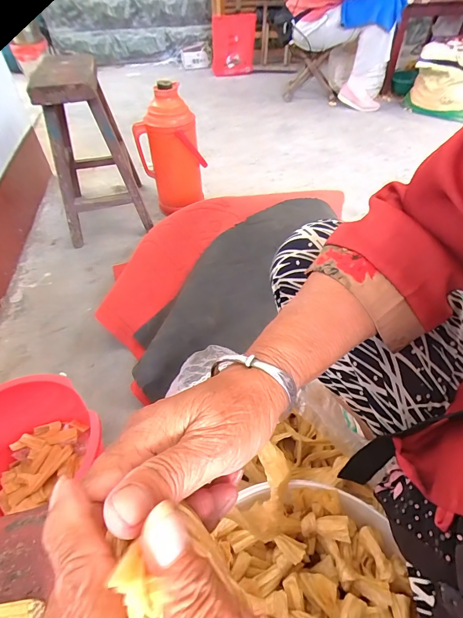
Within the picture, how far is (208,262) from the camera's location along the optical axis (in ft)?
2.334

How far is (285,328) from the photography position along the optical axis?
214mm

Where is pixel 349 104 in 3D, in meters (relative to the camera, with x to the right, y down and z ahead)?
(0.709, -1.225, 1.990)

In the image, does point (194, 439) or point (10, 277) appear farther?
point (10, 277)

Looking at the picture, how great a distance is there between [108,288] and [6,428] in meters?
0.461

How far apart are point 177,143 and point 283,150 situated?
72.1cm

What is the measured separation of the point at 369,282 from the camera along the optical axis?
237mm

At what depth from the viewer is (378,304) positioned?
23.9cm

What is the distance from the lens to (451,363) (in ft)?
0.979

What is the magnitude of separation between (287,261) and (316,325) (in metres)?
0.135

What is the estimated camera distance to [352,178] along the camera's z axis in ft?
4.447

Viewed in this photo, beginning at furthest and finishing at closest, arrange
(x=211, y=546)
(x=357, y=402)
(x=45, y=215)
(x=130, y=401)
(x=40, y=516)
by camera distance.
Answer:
(x=45, y=215), (x=130, y=401), (x=357, y=402), (x=40, y=516), (x=211, y=546)

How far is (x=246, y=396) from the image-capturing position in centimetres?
17.4

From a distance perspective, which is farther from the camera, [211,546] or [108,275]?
[108,275]

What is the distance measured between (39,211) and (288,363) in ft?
4.336

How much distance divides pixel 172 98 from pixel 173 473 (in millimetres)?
1063

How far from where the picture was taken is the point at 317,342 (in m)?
0.212

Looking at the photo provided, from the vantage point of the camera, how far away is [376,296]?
0.781 ft

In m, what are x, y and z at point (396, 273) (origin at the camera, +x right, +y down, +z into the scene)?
(0.119, -0.026, 0.239)

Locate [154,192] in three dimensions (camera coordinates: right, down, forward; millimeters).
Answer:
(-305, -460, 1314)

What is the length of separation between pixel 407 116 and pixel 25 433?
7.443 feet

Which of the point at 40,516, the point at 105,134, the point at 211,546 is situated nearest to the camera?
the point at 211,546

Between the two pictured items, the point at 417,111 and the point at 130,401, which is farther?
the point at 417,111
